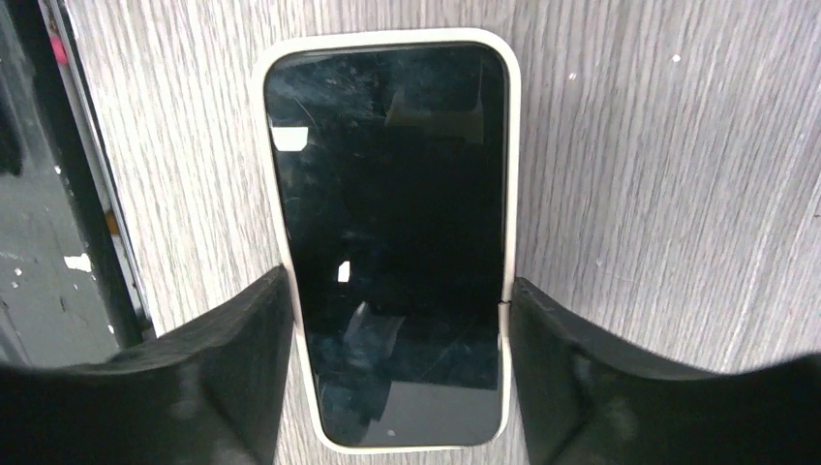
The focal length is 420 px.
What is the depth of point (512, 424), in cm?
17.6
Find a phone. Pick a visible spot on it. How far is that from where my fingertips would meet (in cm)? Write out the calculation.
Where the fingertips would meet: at (404, 281), depth ≈ 14.9 cm
Phone: at (385, 107), depth ≈ 11.6 cm
Forward = object depth − fingertip depth = 11.6 − 14.9 = -3.3 cm
Right of the fingertips ≈ -0.4 cm
Down from the fingertips ≈ -5.2 cm
Total distance = √(forward² + right² + down²) = √((-3.3)² + (-0.4)² + (-5.2)²) = 6.2 cm
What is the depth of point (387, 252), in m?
0.130
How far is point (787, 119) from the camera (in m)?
0.127
